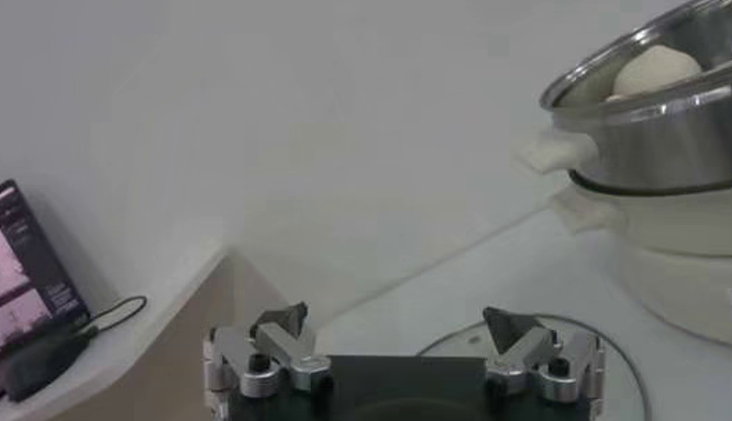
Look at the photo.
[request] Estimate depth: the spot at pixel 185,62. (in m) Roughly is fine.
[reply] 0.69 m
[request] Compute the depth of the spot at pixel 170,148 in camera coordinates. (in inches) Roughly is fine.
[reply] 29 in
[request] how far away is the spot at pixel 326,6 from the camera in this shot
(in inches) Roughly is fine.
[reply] 26 in
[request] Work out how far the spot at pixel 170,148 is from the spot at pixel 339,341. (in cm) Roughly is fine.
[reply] 40 cm
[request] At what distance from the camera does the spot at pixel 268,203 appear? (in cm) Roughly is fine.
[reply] 74 cm
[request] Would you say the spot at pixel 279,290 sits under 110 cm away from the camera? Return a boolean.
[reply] true
